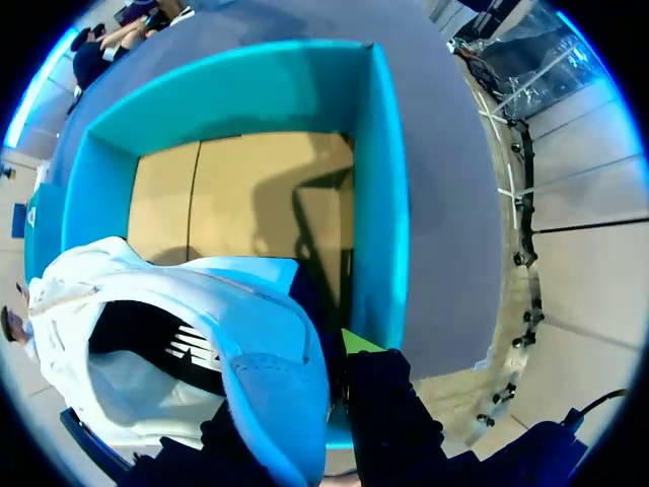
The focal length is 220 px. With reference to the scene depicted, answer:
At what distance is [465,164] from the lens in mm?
244

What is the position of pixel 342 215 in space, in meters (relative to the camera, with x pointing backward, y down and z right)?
(-0.240, -0.037, 0.022)

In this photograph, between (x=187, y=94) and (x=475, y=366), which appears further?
(x=475, y=366)

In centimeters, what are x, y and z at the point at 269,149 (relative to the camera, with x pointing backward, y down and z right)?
(-24.3, -12.3, -6.7)

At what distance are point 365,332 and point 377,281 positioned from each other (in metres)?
0.04

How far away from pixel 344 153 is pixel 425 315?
225mm

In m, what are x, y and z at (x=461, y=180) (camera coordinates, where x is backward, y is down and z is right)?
(-0.244, -0.096, 0.195)

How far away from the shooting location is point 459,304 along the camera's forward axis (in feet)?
0.79

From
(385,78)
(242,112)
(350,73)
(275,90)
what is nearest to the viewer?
(385,78)

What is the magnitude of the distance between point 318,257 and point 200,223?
158 millimetres

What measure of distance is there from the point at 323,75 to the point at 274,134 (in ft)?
0.39

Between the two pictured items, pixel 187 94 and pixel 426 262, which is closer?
pixel 187 94

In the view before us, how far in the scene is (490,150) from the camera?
24.5 cm

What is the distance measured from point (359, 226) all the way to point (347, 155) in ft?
0.32

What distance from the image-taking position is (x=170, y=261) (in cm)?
24.0

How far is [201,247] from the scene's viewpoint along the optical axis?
241 millimetres

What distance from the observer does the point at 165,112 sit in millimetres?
162

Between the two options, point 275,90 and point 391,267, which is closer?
point 391,267

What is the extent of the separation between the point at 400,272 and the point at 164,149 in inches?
14.24

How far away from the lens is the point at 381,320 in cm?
11.5

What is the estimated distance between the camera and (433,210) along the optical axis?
0.24 m

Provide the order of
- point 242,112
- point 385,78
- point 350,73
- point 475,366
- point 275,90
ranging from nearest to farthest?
point 385,78 < point 350,73 < point 275,90 < point 242,112 < point 475,366

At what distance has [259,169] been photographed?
242 millimetres
